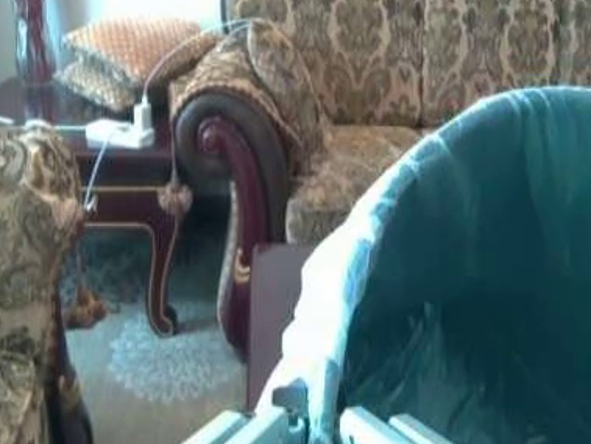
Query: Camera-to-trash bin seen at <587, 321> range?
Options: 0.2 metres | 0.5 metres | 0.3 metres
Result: 0.2 metres
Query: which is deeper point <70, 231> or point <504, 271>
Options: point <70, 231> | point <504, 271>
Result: point <70, 231>
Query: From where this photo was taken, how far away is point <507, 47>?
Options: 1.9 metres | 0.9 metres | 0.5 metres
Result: 1.9 metres
